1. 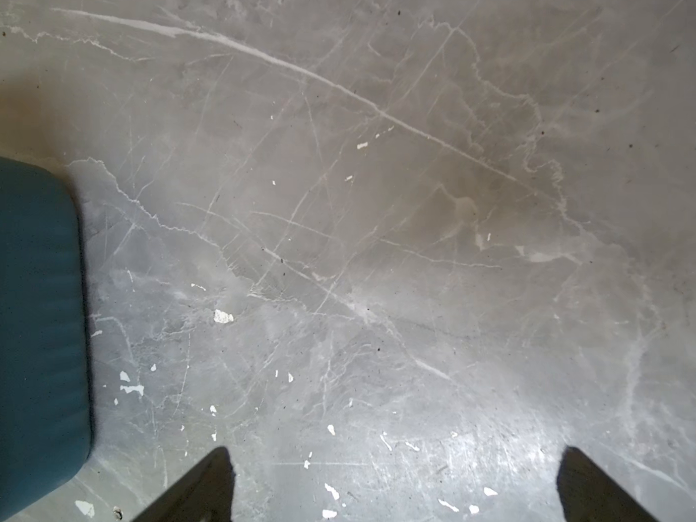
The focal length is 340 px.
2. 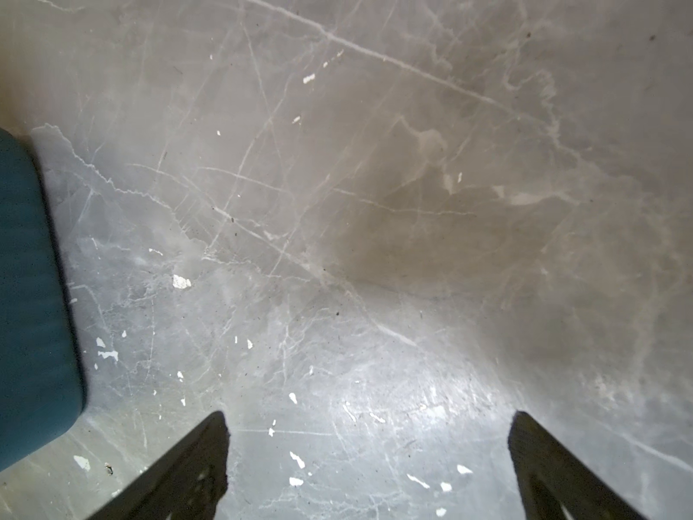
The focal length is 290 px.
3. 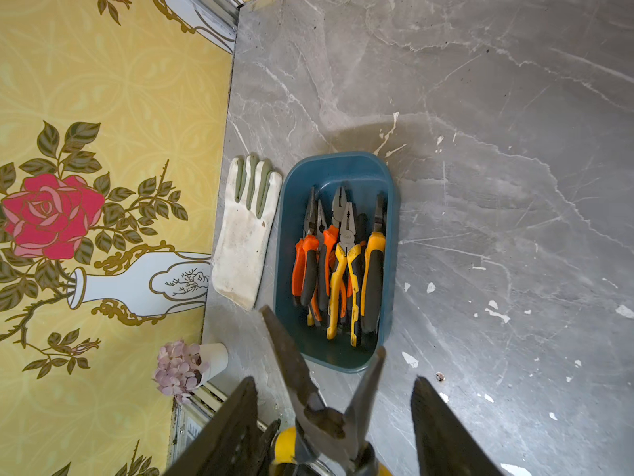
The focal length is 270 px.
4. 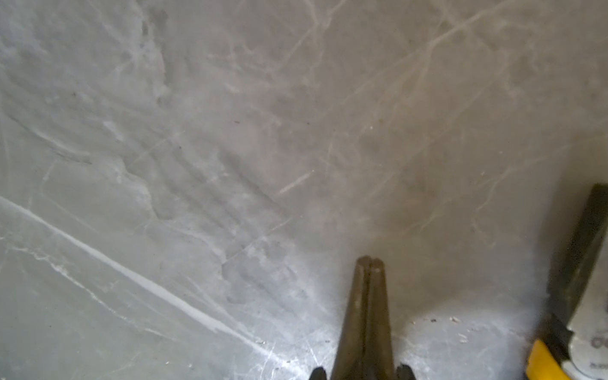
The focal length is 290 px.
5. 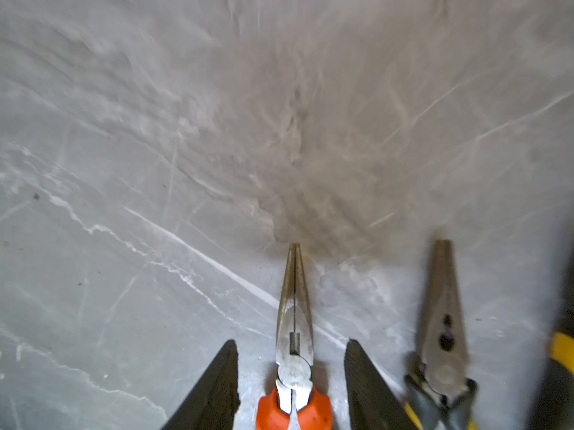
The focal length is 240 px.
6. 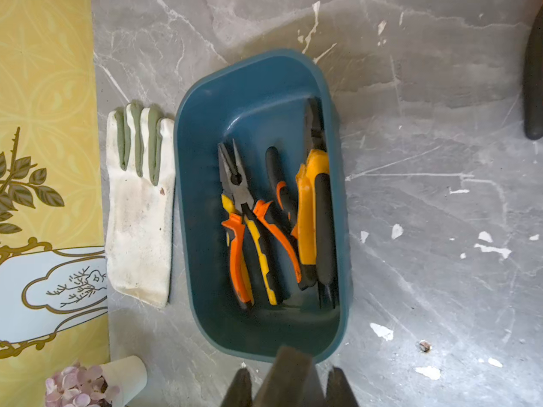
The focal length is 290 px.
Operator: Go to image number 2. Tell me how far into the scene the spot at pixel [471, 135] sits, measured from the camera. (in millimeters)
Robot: 114
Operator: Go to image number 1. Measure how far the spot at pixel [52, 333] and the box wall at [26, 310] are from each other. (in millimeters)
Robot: 22
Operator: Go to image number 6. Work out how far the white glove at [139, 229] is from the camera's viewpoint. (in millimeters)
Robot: 416
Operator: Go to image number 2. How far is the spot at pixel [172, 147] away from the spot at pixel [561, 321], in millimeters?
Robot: 214
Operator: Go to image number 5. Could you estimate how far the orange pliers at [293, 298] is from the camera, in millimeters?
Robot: 124
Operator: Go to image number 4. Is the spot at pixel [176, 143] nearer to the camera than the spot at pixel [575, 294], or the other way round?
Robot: spot at pixel [575, 294]
